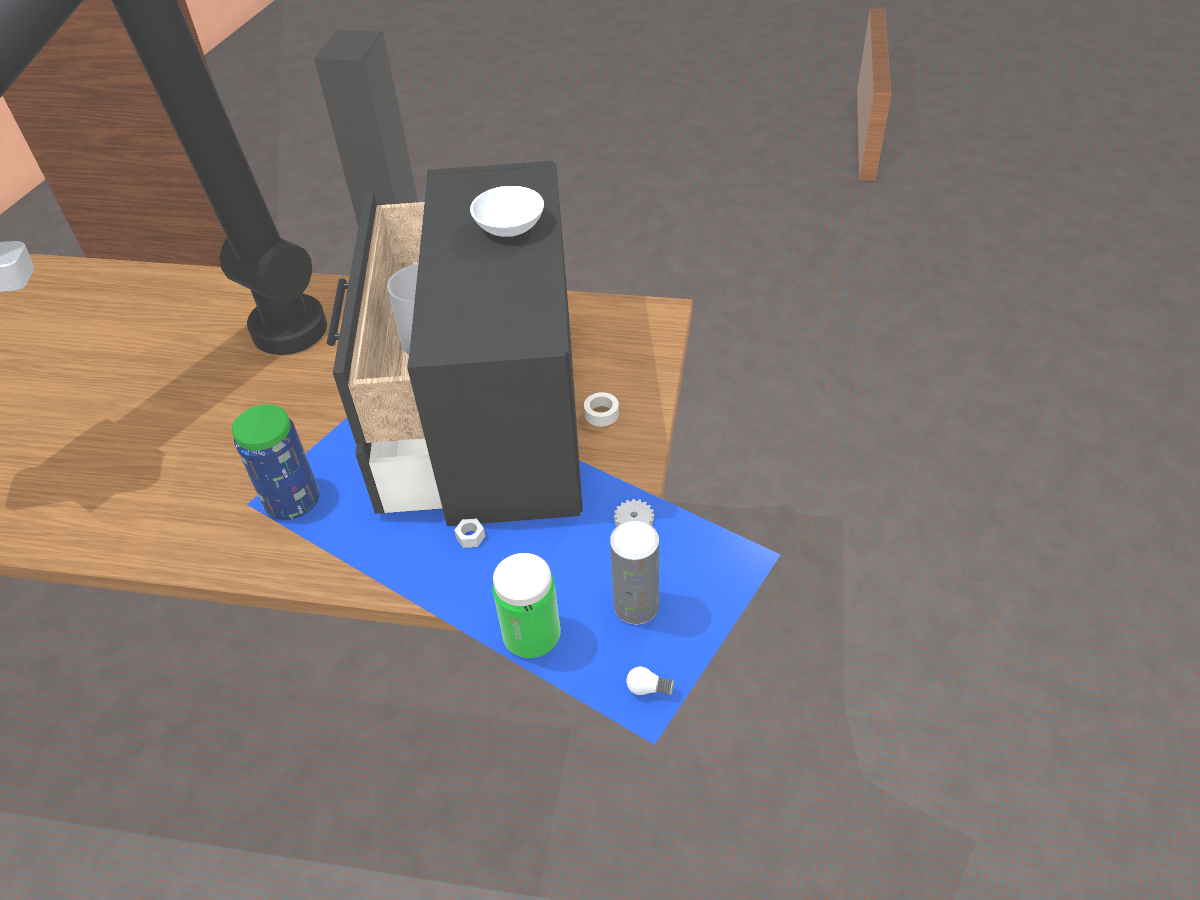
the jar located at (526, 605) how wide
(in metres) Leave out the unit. 0.06
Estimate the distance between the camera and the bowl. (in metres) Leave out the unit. 1.25
